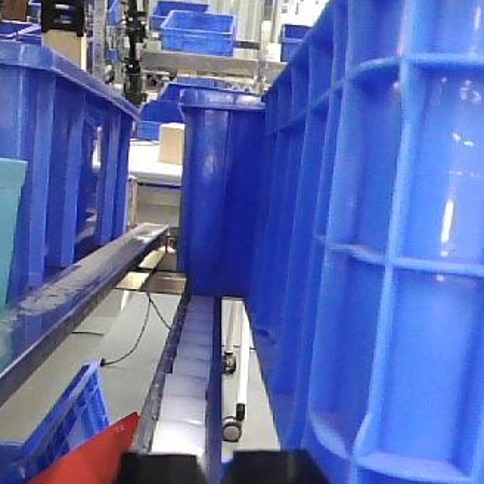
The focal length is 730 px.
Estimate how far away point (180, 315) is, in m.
0.58
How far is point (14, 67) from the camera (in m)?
0.45
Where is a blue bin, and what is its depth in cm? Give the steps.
Location: (220, 198)
Endpoints: (218, 295), (224, 91)
Span in the image = sqrt((224 - 218)**2 + (295 - 91)**2) = 204 px
True span ~ 17.1 cm
Distance = focal length * true span / span in the image = 730 * 17.1 / 204 = 61.2 cm
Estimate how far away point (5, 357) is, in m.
0.31
